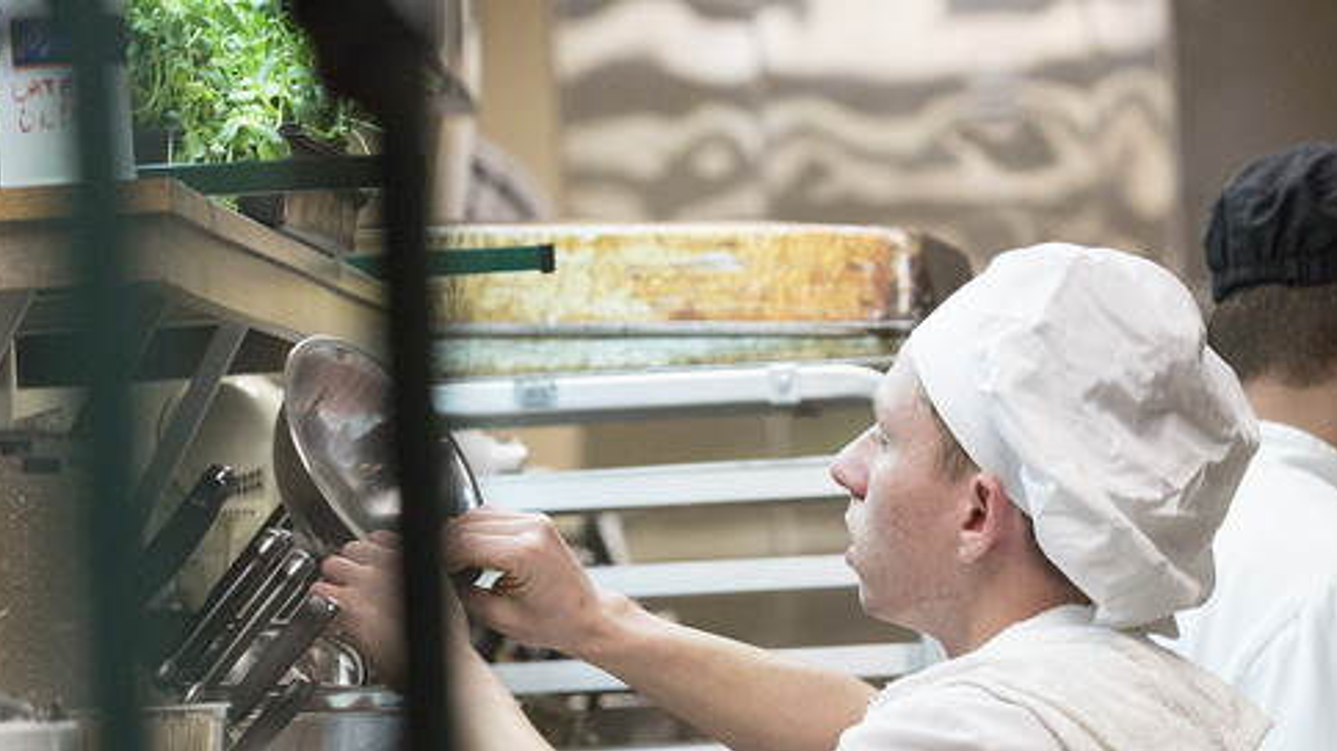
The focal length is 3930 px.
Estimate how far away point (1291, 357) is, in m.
3.50
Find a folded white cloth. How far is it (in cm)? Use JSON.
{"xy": [1120, 719], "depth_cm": 273.6}
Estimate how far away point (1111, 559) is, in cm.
277.1
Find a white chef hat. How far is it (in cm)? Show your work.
Location: (1095, 418)
Opposite edges: (995, 258), (1205, 597)
Apparent size = √((1205 − 995)² + (597 − 258)²) = 399 px
Real size ≈ 28.2 cm
Depth = focal length × real size ÷ apparent size = 3930 × 28.2 ÷ 399 = 277.8 cm
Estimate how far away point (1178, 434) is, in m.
2.79
